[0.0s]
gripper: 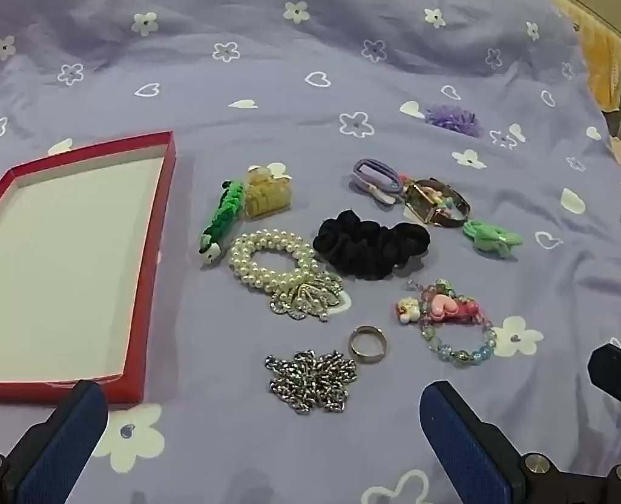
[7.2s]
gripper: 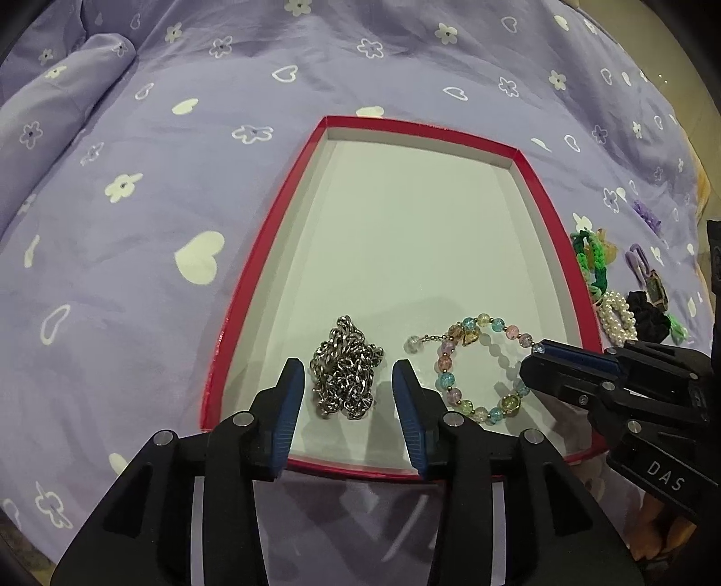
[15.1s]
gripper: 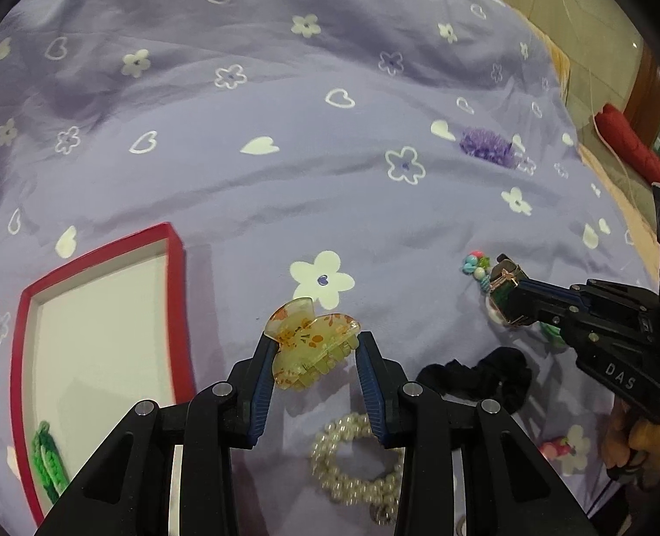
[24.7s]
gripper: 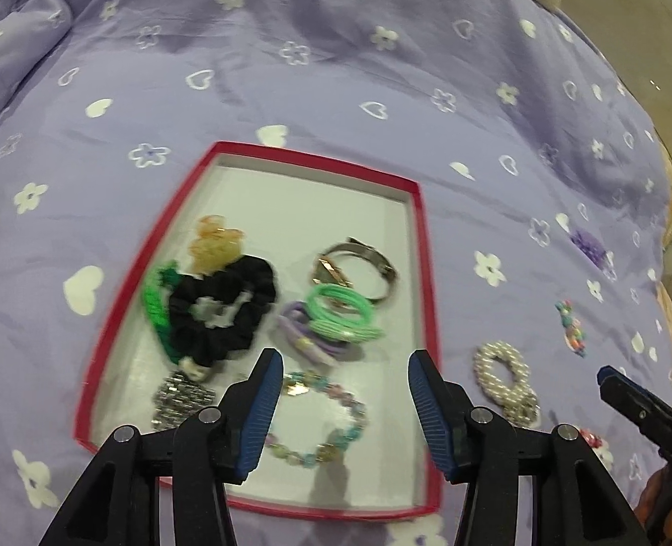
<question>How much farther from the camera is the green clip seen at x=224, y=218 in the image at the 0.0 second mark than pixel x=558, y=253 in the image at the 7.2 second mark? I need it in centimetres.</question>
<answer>10.3 centimetres.</answer>
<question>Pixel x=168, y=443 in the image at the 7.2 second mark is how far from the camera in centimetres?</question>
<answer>6.1 centimetres.</answer>
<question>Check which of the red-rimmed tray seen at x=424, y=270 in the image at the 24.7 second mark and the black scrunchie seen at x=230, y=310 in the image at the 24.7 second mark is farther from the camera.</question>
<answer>The red-rimmed tray.</answer>
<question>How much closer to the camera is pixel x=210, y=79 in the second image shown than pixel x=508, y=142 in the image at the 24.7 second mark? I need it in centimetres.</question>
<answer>17.4 centimetres.</answer>
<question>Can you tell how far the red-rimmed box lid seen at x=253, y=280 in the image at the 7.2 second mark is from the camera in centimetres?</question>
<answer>14.7 centimetres.</answer>
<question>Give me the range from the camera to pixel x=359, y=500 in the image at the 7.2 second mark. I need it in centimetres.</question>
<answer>10.0 centimetres.</answer>
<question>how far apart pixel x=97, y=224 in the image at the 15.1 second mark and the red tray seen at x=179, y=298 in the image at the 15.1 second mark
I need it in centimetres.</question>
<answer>15.8 centimetres.</answer>
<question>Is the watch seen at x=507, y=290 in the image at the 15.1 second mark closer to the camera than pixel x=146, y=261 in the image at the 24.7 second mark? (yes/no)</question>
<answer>Yes.</answer>
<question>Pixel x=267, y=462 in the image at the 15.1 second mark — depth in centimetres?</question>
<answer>11.8 centimetres.</answer>
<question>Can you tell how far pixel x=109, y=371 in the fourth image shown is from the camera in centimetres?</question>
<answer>14.9 centimetres.</answer>
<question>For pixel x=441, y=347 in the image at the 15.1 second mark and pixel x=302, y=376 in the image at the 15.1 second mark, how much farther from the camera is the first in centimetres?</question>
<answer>6.3 centimetres.</answer>
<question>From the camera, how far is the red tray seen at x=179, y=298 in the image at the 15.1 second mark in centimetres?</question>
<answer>15.5 centimetres.</answer>
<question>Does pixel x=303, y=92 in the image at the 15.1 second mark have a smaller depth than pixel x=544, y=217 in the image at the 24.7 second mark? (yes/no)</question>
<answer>Yes.</answer>
